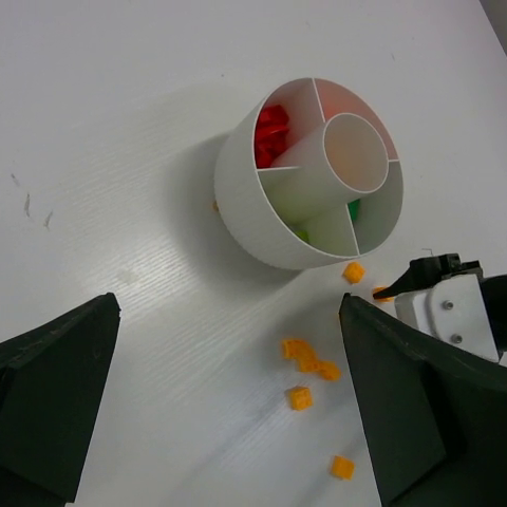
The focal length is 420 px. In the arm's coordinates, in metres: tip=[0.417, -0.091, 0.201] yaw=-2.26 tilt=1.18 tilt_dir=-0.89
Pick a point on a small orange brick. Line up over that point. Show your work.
Small orange brick: pixel (299, 395)
Going straight down, the gripper lands at: (131, 338)
Offset right in the image ≈ 0.148 m
Offset up in the image ≈ -0.048 m
Image right, in the arm's axes = (cos(yaw), sin(yaw)) = (cos(-2.26), sin(-2.26)) = (-0.636, -0.772)
Image up, in the arm's axes = (-sin(yaw), cos(yaw)) = (0.772, -0.636)
Move = offset right × image right + offset up × image up = 0.148 × (-0.636, -0.772) + (-0.048) × (0.772, -0.636) = (-0.131, -0.084) m
Target = tip + move = (0.417, -0.091) + (-0.131, -0.084) = (0.286, -0.175) m
Distance to move = √((-0.131)² + (-0.084)²) = 0.156 m
Lined up to begin with (within 0.02 m)? 0.156 ≥ 0.02, so no
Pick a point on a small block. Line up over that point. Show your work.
Small block: pixel (343, 467)
Going straight down, the gripper lands at: (131, 338)
Offset right in the image ≈ 0.197 m
Offset up in the image ≈ -0.112 m
Image right, in the arm's axes = (cos(yaw), sin(yaw)) = (cos(-2.26), sin(-2.26)) = (-0.636, -0.772)
Image up, in the arm's axes = (-sin(yaw), cos(yaw)) = (0.772, -0.636)
Move = offset right × image right + offset up × image up = 0.197 × (-0.636, -0.772) + (-0.112) × (0.772, -0.636) = (-0.212, -0.081) m
Target = tip + move = (0.417, -0.091) + (-0.212, -0.081) = (0.205, -0.172) m
Distance to move = √((-0.212)² + (-0.081)²) = 0.227 m
Lined up to begin with (within 0.02 m)? 0.227 ≥ 0.02, so no
